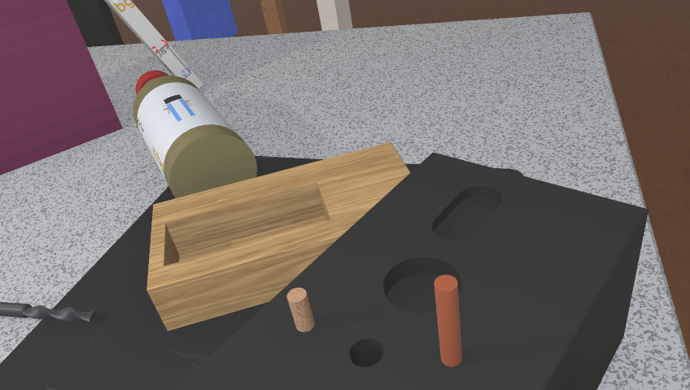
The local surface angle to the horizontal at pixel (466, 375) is 0°.
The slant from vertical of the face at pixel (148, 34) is 0°.
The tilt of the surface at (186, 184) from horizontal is 90°.
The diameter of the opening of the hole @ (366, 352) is 1.0 centimetres.
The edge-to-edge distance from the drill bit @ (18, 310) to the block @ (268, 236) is 3.4 centimetres.
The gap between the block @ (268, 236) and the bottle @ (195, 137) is 1.0 centimetres.
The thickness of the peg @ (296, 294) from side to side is 0.6 centimetres.
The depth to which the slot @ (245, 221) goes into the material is 2.2 centimetres.
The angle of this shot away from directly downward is 55°.
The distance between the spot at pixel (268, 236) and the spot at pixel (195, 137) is 6.7 centimetres.
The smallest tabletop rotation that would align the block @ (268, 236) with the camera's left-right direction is 14°.
